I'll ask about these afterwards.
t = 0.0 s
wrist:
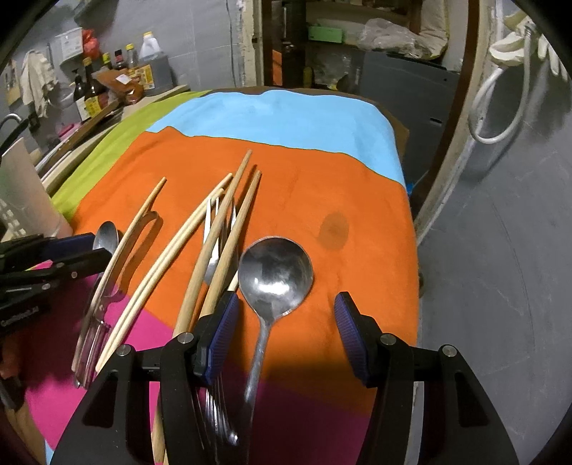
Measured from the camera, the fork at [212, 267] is 13 cm away.
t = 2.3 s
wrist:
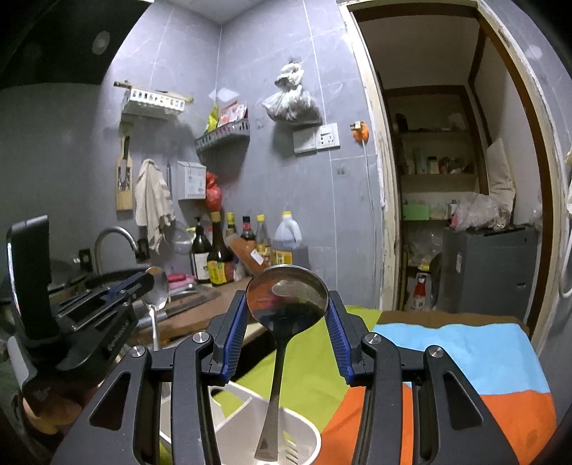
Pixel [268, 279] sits 11 cm from the camera.
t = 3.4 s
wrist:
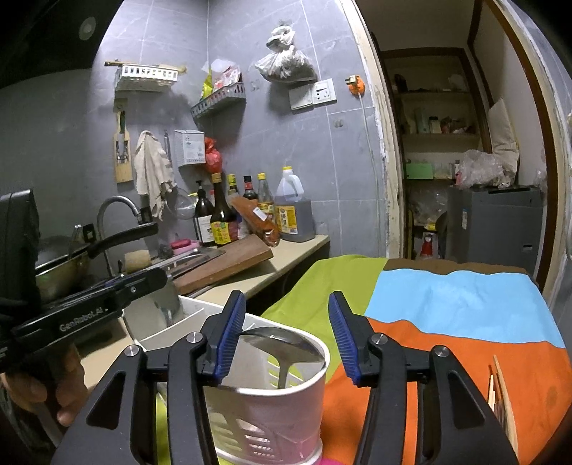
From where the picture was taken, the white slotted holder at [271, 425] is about 7 cm away.
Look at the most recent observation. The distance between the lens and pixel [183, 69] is 63 cm.
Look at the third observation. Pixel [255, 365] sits 14 cm from the camera.
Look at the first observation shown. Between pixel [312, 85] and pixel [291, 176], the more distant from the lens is pixel [312, 85].
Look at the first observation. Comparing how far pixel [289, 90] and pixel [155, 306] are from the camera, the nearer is pixel [155, 306].
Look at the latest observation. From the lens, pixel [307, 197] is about 77 cm away.
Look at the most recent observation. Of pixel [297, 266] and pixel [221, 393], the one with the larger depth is pixel [297, 266].
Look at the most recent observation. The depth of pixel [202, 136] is 82 cm.
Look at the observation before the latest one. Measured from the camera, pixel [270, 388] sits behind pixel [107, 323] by 16 cm.
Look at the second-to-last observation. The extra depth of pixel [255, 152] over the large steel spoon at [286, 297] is 75 cm.
